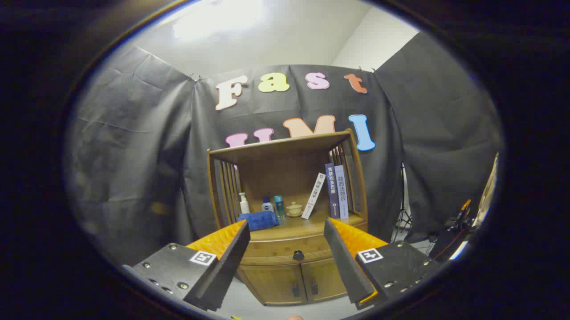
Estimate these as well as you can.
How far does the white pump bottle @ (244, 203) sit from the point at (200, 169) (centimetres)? 39.6
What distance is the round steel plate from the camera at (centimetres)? round steel plate not visible
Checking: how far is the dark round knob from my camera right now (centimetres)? 42.4
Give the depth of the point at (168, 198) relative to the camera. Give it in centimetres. 59.5
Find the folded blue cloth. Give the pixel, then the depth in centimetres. (258, 220), 56.8cm
